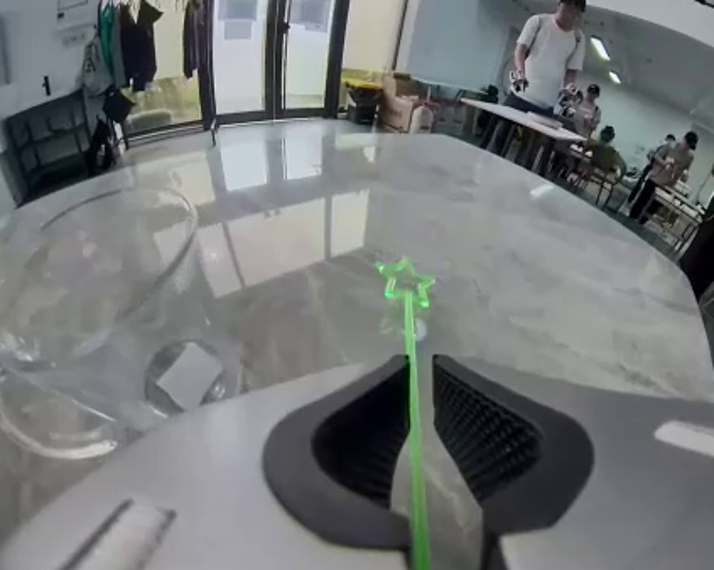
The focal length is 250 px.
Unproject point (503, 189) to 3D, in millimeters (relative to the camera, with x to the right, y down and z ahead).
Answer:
(237, -151, 346)

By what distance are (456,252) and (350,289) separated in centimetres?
11.2

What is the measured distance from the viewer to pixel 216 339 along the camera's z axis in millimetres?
161

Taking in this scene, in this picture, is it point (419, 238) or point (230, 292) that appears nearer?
point (230, 292)

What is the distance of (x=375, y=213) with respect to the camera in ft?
0.877

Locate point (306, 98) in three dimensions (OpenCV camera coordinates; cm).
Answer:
(-76.2, -231.2, 273.5)

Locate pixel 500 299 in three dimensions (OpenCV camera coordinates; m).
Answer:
(0.118, 0.016, 0.193)

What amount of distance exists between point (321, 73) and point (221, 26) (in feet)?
4.316

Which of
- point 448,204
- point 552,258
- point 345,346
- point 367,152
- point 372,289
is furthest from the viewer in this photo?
point 367,152

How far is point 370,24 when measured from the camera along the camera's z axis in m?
2.242

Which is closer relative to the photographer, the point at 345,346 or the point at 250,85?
the point at 345,346

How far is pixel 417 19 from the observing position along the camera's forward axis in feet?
6.918

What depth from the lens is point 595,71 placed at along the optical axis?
2832 millimetres

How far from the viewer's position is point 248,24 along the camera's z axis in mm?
1804

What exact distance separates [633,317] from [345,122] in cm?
363.7

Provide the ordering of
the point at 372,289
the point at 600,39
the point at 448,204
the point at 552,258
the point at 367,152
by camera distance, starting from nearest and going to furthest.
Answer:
the point at 372,289, the point at 552,258, the point at 448,204, the point at 367,152, the point at 600,39

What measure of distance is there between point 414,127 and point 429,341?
3.096m

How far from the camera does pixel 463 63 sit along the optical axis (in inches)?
110.84

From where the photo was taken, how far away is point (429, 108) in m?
2.487

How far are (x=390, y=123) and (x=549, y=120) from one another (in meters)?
2.268

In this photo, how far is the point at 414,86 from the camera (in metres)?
2.646

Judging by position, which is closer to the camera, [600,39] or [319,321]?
[319,321]

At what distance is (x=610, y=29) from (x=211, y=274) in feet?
16.029
